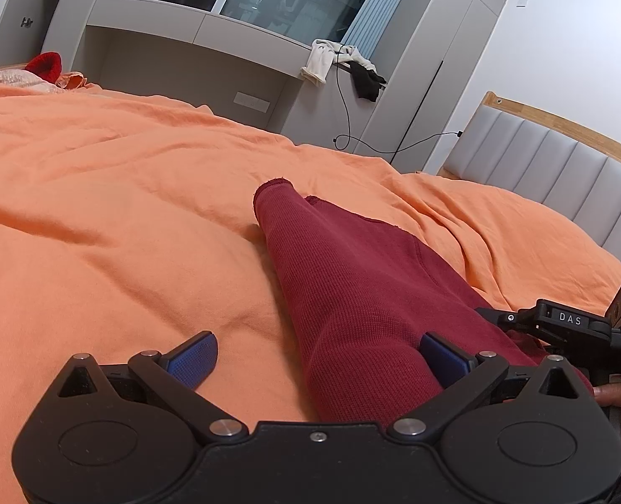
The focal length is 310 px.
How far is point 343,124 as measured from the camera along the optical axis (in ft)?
5.835

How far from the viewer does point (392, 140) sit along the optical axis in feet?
6.251

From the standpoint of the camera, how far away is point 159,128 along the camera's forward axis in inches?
15.50

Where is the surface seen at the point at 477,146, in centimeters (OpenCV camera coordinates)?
(82.5, -53.5, 135.1)

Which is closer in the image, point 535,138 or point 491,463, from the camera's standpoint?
point 491,463

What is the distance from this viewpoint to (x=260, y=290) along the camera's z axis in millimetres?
198

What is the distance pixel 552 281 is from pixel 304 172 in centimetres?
50.1

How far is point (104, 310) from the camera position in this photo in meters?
0.133

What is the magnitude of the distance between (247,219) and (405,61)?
190.3cm

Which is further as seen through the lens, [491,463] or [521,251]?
[521,251]

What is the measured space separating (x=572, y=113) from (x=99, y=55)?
2782 mm

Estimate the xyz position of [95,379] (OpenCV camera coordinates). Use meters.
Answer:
(-0.061, 0.035, 0.068)

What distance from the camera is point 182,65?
1758mm

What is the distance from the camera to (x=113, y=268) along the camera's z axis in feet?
0.508

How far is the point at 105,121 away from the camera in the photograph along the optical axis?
343 millimetres

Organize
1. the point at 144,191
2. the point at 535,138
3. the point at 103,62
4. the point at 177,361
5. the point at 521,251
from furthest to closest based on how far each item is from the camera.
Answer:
the point at 103,62, the point at 535,138, the point at 521,251, the point at 144,191, the point at 177,361

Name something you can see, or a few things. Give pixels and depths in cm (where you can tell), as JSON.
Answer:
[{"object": "orange bed cover", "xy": [126, 208], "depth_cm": 20.8}, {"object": "dark red knit garment", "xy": [357, 275]}, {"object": "grey padded headboard", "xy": [566, 174], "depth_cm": 90.4}, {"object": "black cable", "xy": [347, 112]}, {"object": "grey cabinet", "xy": [248, 44], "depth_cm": 141.6}]

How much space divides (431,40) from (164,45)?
1.764m
